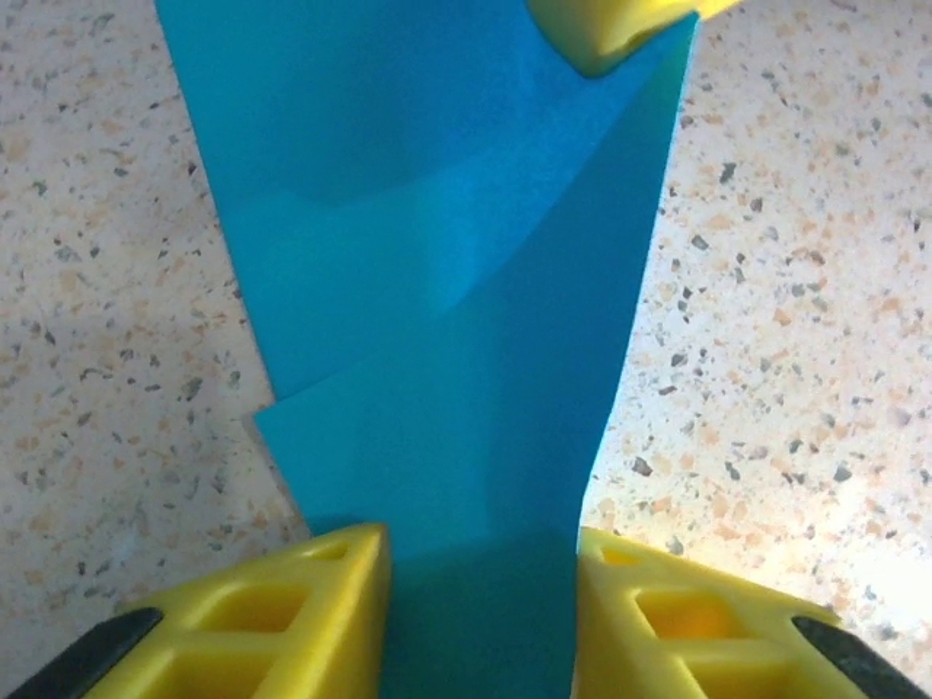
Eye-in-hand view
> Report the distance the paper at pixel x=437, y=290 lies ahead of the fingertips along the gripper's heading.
About 0.036 m.
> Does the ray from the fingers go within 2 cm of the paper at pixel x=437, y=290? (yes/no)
No
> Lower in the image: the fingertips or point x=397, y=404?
The fingertips.
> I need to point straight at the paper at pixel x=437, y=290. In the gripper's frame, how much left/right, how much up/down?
Left: 0.007 m, up: 0.033 m.
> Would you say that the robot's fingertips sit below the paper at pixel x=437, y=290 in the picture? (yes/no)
Yes.
